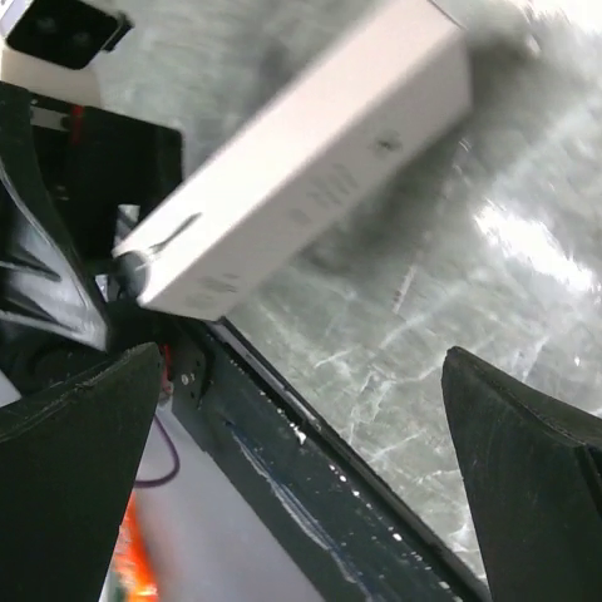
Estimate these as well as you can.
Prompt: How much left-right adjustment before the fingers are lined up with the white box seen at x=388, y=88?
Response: right 3.2 cm

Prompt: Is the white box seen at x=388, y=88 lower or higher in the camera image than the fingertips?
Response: higher

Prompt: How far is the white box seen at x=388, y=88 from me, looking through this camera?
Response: 18.4 cm

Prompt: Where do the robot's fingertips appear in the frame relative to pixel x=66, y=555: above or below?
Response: above

